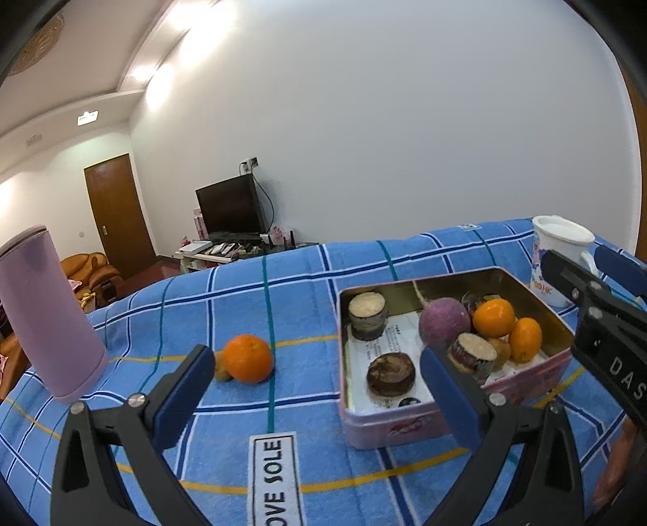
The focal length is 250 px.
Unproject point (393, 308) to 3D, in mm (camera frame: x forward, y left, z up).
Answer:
(267, -86, -36)

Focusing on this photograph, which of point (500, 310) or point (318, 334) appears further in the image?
point (318, 334)

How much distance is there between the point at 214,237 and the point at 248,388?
2.126 m

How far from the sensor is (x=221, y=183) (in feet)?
5.686

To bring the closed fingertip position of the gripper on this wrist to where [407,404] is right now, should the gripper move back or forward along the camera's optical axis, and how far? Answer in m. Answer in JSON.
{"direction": "forward", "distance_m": 0.038}

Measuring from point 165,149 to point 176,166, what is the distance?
39.2cm

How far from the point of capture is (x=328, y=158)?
4.391 ft

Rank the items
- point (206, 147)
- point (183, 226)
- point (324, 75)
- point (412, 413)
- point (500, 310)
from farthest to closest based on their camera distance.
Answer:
point (183, 226) > point (206, 147) > point (324, 75) > point (500, 310) > point (412, 413)

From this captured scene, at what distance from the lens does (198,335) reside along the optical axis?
0.919 feet

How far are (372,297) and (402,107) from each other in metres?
1.181

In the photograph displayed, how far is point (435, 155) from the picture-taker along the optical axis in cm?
100.1

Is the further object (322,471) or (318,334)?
(318,334)

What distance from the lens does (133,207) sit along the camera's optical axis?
10.833 feet

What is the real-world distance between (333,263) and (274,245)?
51.51 inches

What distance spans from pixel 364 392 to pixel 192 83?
2756 millimetres

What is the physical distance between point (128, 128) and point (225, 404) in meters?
5.071

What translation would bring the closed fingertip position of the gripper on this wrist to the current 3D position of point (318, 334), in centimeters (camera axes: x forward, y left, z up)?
(14.1, -0.1, -2.9)

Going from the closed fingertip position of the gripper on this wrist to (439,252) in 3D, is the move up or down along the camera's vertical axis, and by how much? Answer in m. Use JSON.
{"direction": "up", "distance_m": 0.067}

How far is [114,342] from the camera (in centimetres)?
29.3

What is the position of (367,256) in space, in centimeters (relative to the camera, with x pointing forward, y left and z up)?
(31.2, -6.5, 2.6)

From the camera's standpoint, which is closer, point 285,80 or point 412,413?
point 412,413

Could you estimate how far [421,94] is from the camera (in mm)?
875

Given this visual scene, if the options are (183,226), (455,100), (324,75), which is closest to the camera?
(455,100)

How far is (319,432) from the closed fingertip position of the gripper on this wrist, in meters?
0.088

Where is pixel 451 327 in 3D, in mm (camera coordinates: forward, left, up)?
(179, -110, -41)

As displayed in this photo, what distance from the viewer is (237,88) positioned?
141.7 cm

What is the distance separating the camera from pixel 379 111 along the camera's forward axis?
3.421ft
